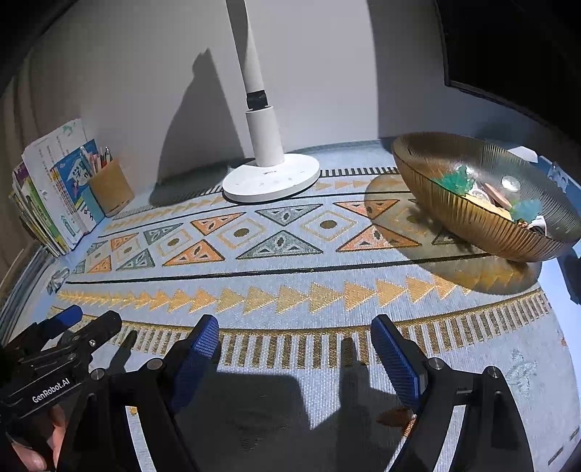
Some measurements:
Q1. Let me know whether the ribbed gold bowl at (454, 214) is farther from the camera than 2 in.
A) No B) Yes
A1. B) Yes

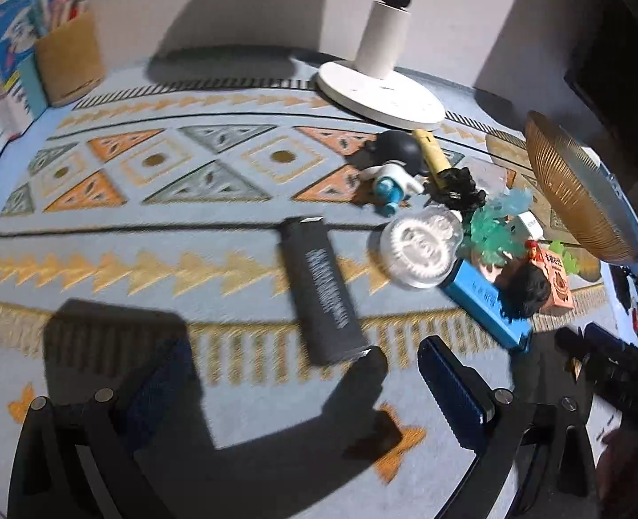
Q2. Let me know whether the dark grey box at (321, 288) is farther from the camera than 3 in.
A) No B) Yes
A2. B) Yes

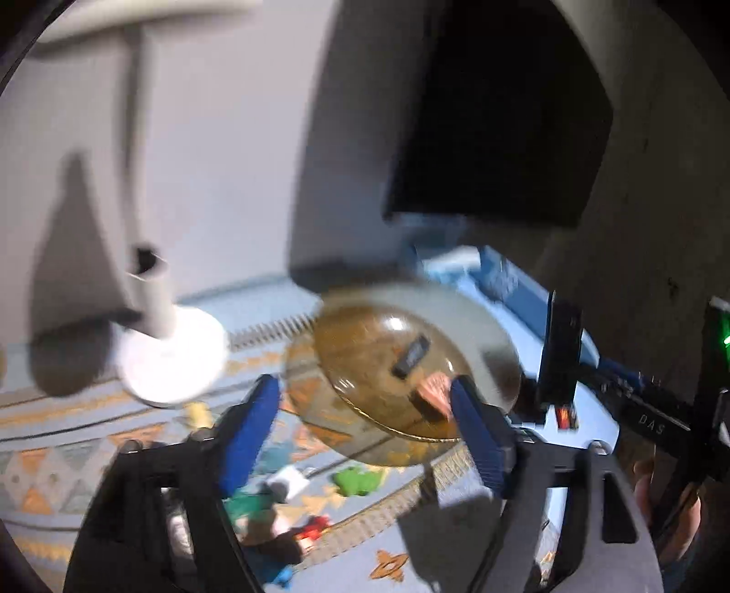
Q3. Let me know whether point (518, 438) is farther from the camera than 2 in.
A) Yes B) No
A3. A) Yes

